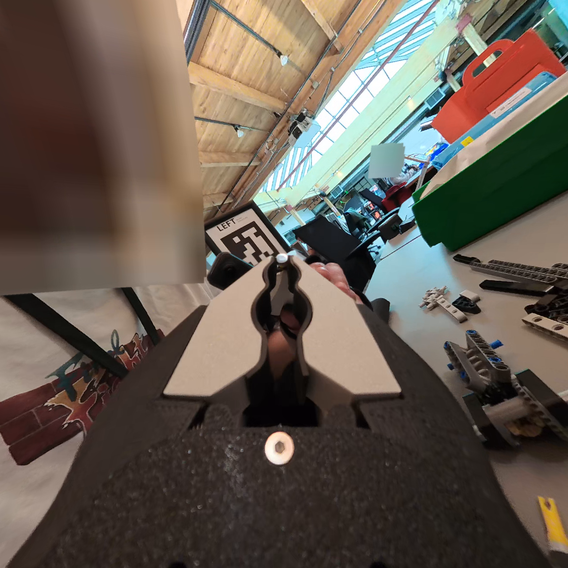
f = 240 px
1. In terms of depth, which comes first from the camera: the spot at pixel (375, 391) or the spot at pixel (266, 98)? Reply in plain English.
Comparing how far the spot at pixel (375, 391) and the spot at pixel (266, 98) are from the camera, the nearer is the spot at pixel (375, 391).
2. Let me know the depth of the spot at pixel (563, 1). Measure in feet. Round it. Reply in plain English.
The photo places the spot at pixel (563, 1) at a depth of 12 feet.
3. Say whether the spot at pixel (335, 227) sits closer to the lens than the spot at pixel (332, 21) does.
Yes.
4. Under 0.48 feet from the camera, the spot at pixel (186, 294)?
No.
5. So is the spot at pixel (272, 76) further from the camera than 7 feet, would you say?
Yes.
